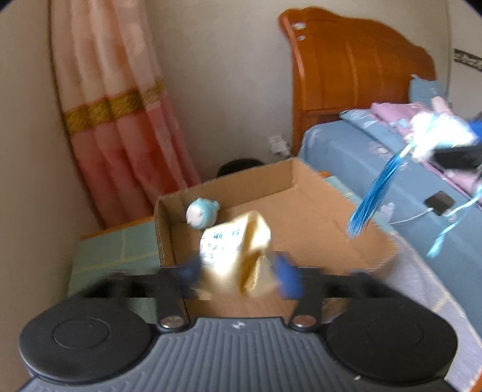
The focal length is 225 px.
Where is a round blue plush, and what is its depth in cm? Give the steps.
Pixel: (201, 214)
Edges: (198, 230), (205, 198)
Apparent span = sqrt((205 - 198)^2 + (230 - 198)^2) = 33 px
Physical span: about 4.9 cm
Depth = focal length * physical span / apparent span = 225 * 4.9 / 33 = 33.4 cm
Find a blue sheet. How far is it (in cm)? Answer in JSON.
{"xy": [340, 151], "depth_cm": 82.1}
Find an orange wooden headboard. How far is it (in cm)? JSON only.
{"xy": [346, 69], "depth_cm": 92.2}
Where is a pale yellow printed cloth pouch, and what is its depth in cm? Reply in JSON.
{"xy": [241, 250], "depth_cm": 12.2}
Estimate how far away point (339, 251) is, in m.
0.29
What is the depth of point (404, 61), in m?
1.00
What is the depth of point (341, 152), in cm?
81.8
